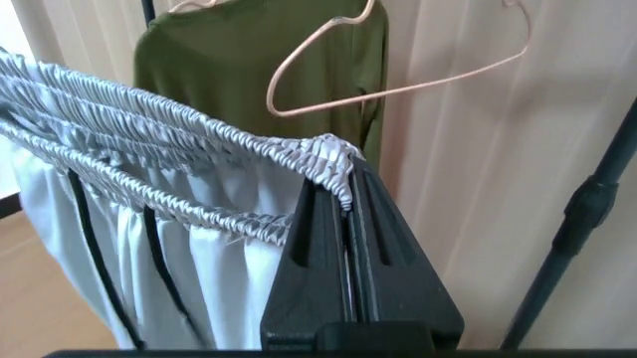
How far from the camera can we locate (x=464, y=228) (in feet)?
2.31

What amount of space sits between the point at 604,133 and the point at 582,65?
0.12m

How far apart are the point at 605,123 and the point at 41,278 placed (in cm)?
176.7

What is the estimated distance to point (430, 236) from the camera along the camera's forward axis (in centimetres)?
75.5

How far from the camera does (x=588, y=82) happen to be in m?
0.48

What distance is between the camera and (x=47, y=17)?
1184 millimetres

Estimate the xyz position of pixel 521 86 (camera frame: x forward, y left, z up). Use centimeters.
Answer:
(52.8, -33.4, 15.8)

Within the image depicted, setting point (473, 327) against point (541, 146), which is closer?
point (541, 146)

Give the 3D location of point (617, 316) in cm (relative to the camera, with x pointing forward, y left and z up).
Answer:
(63.3, -58.8, -26.6)

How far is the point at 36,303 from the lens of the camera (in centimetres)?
115.3

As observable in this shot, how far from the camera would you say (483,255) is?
0.71m

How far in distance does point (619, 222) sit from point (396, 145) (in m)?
0.41

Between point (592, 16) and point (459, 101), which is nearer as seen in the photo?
point (592, 16)

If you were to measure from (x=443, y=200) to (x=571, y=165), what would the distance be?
0.23m

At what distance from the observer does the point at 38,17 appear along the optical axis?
3.931 ft

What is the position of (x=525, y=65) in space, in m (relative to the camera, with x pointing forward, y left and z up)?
(0.512, -0.330, 0.187)

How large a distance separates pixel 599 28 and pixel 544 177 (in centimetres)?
24.5

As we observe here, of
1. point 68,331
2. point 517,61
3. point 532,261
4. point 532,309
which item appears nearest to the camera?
point 532,309

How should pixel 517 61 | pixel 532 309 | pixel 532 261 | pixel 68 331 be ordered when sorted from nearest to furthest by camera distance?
pixel 532 309 < pixel 517 61 < pixel 532 261 < pixel 68 331

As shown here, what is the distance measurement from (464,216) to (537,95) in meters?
0.28

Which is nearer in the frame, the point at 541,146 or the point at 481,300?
the point at 541,146

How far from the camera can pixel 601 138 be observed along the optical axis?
0.51 meters

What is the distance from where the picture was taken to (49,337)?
1.05m
